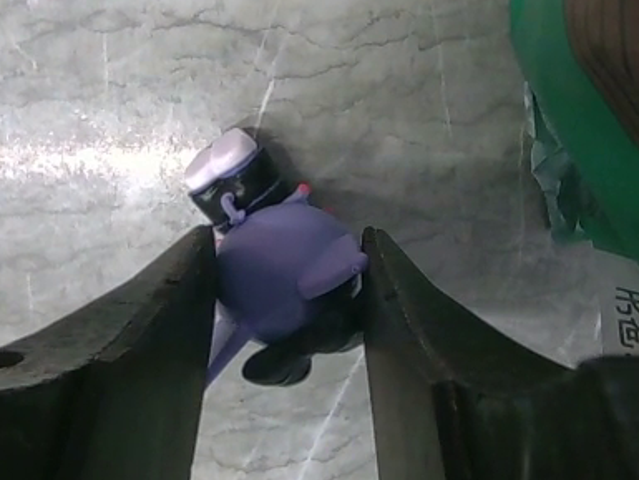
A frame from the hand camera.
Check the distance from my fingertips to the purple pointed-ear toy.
approx. 12 mm

